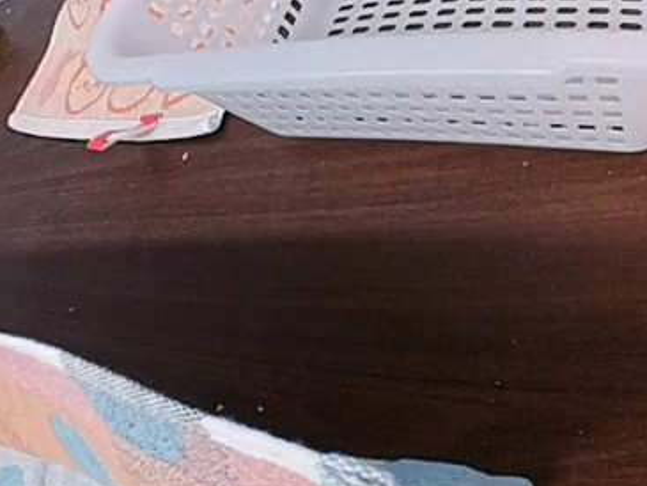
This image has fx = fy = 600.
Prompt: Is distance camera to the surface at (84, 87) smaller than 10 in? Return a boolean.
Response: false

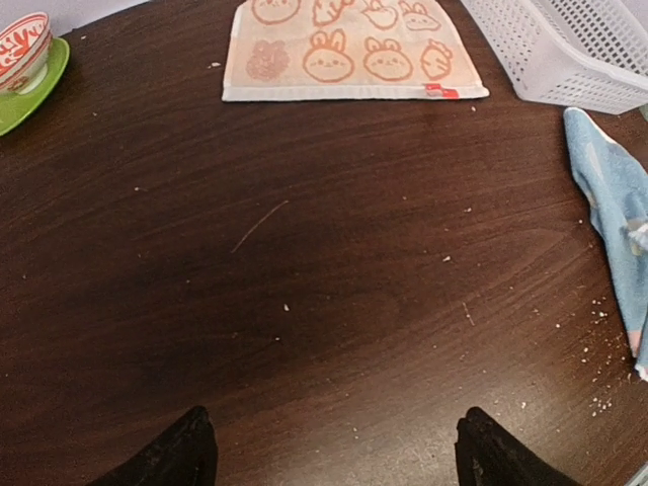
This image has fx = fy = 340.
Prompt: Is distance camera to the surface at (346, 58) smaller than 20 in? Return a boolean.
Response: true

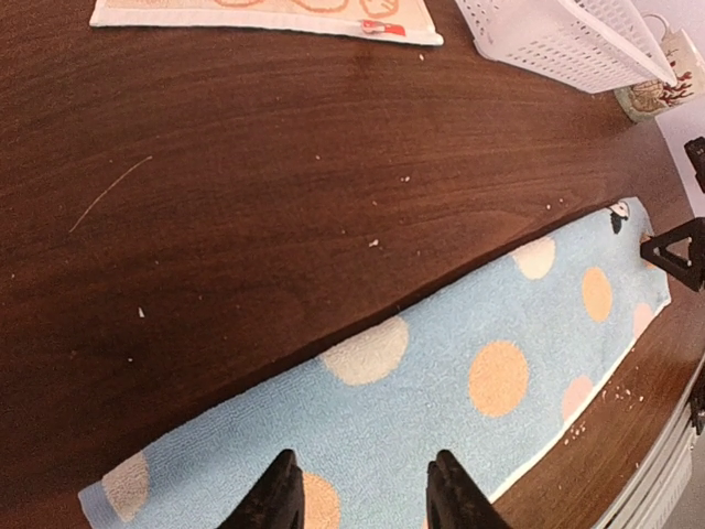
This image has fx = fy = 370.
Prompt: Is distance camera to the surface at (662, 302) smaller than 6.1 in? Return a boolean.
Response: false

